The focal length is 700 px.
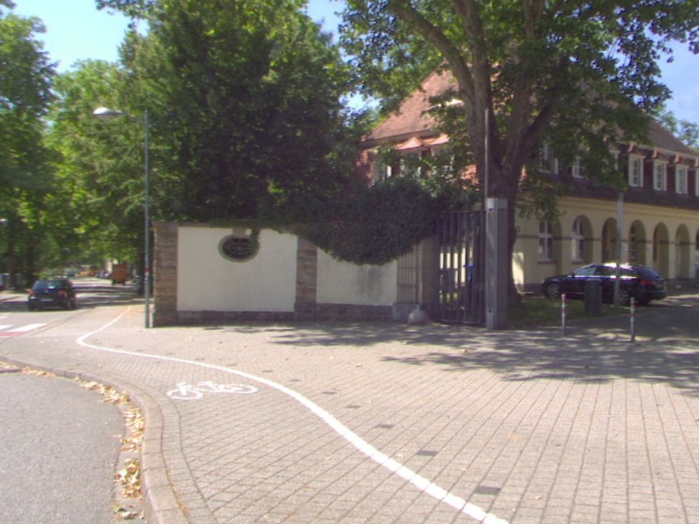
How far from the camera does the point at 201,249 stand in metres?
20.1

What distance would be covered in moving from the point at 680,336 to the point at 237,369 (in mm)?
9839

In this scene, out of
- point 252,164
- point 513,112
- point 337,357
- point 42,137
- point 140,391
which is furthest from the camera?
point 42,137

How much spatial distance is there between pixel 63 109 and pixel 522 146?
127ft

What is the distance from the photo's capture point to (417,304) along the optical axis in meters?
17.9

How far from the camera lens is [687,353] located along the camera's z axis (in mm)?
11992

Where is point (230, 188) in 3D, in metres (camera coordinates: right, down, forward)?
(-3.58, -2.14, 21.56)

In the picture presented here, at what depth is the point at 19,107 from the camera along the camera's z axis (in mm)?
45556

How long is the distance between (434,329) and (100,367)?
8147 mm

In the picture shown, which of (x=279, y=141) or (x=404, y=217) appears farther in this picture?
(x=279, y=141)

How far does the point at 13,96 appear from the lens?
4009cm

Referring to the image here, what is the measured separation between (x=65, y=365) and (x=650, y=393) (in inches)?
346

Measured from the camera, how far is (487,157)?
19.6 metres

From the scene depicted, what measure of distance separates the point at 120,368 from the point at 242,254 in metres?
9.69

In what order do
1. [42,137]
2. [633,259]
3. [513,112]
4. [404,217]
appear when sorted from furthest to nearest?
[42,137] → [633,259] → [513,112] → [404,217]

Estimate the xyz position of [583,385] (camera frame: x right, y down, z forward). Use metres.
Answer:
(3.02, 1.52, 8.80)

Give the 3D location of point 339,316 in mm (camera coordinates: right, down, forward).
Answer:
(-238, 1461, 19535)

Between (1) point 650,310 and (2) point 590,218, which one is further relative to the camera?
(2) point 590,218

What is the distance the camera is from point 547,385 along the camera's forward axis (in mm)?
8730

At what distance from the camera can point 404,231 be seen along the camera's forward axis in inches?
708

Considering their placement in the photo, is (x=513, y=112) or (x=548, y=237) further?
(x=548, y=237)

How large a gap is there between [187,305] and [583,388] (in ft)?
45.1

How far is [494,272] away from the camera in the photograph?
16323mm
